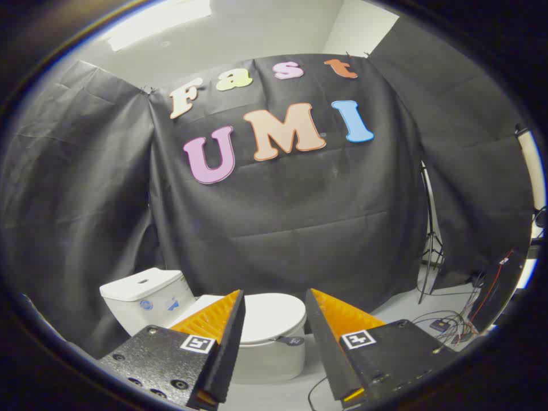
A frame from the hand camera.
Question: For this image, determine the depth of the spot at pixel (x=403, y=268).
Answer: approx. 28.9 inches

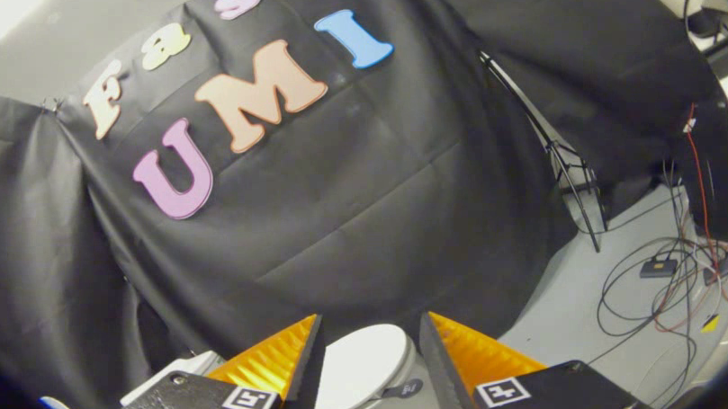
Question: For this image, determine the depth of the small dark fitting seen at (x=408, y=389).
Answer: approx. 10.6 inches

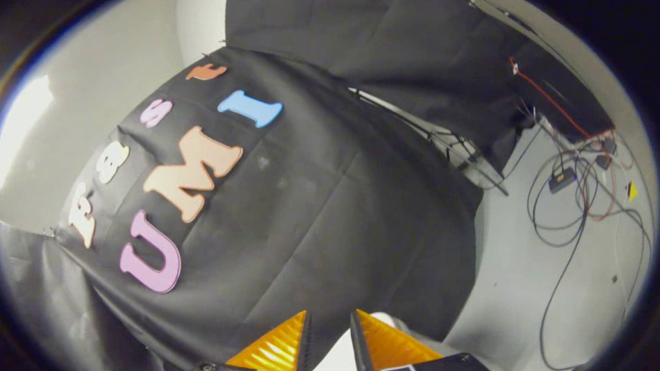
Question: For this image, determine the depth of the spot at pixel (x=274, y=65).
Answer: approx. 37.5 inches

